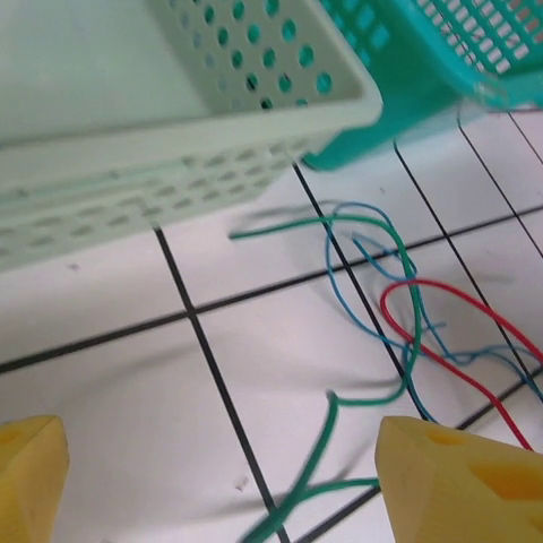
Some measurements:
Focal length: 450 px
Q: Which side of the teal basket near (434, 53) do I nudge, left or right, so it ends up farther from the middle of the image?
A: left
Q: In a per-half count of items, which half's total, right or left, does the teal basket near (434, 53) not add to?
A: left
